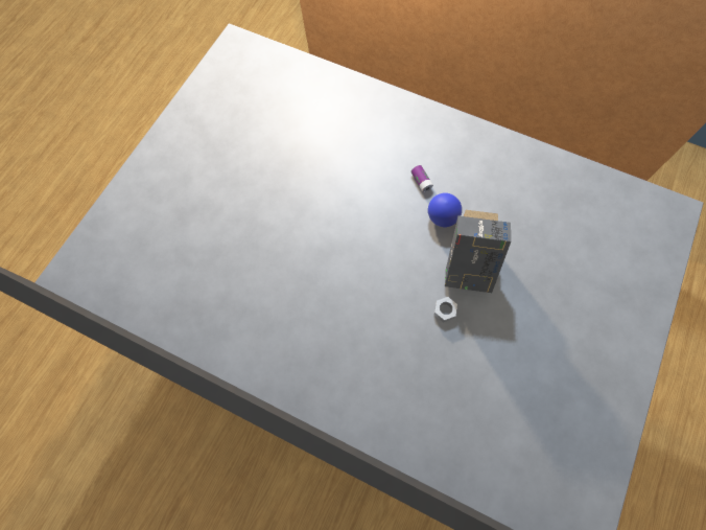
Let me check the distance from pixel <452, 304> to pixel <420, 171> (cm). 28.0
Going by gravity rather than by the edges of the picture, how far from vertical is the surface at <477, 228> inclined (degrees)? 71
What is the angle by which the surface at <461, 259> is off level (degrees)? 71
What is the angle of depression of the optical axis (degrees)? 70
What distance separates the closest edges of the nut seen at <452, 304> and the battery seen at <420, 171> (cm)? 22.7
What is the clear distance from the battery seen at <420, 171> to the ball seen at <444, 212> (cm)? 3.3
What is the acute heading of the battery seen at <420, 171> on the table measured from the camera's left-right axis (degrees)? 65
